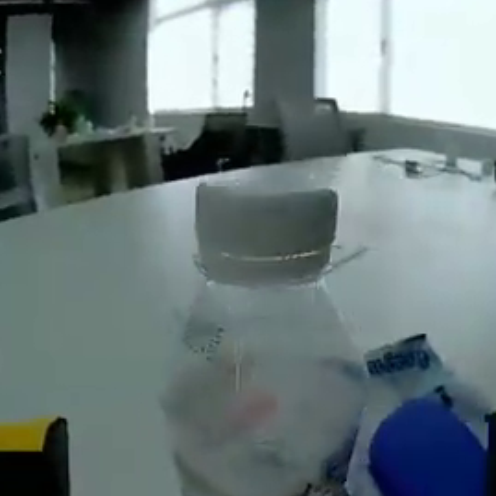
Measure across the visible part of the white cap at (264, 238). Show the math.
Real size ≈ 1.8 cm
Opposite edges: (263, 282), (267, 192)
Size in pixels = √((267 − 263)² + (282 − 192)²) = 90 px
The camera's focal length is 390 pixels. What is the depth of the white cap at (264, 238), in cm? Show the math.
Depth = focal length × real size / size in pixels = 390 × 1.8 / 90 = 7.8 cm
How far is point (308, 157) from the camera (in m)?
1.53
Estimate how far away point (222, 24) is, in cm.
331.5
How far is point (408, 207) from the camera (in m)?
0.77
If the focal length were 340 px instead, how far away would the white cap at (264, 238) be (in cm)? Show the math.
Depth = focal length × real size / size in pixels = 340 × 1.8 / 90 = 6.8 cm
